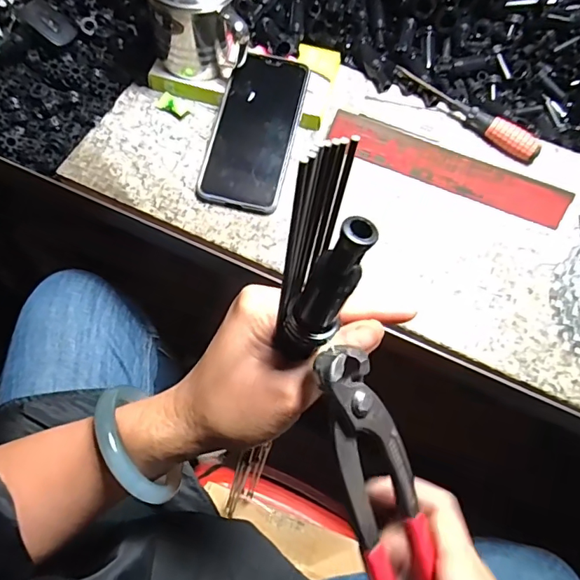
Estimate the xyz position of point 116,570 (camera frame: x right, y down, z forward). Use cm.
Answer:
(-9.2, 14.9, 25.0)

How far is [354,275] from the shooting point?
17.7 centimetres

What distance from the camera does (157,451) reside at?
0.772 ft

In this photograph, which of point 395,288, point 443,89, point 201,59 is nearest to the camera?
point 395,288

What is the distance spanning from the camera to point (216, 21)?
432 mm

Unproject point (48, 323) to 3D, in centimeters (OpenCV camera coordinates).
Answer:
(-24.4, 3.4, 47.5)

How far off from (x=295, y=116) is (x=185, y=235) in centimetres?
15.4

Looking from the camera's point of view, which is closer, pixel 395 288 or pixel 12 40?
pixel 395 288

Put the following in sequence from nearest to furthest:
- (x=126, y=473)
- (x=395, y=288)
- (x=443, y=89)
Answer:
(x=126, y=473) → (x=395, y=288) → (x=443, y=89)

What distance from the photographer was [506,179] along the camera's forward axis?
1.442 feet

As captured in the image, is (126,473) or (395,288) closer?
(126,473)

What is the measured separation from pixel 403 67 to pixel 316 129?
127 mm

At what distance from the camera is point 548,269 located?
0.422 meters

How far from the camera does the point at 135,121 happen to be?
471 millimetres

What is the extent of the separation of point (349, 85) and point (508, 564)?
1.770ft

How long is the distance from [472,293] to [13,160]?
448mm

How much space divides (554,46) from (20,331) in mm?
644

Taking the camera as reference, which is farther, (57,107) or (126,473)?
(57,107)

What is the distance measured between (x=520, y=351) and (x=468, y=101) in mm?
270

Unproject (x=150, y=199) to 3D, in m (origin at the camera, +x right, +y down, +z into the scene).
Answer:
(-0.128, -0.083, 0.432)

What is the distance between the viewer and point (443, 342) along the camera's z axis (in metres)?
0.391

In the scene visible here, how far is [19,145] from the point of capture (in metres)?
0.456

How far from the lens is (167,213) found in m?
0.426
